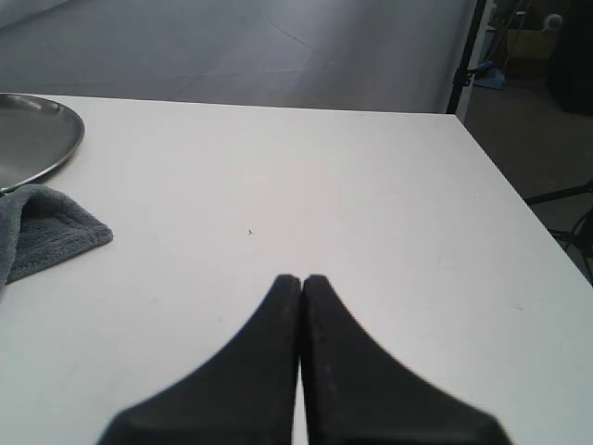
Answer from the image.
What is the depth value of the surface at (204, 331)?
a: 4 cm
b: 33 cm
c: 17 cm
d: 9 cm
b
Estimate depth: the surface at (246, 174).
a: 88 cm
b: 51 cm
b
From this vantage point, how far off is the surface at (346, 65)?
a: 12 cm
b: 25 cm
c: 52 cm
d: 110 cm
d
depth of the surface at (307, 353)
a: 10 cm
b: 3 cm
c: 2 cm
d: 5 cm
a
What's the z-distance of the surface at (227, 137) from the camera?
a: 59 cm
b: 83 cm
a
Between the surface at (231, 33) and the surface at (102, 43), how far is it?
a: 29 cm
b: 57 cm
a
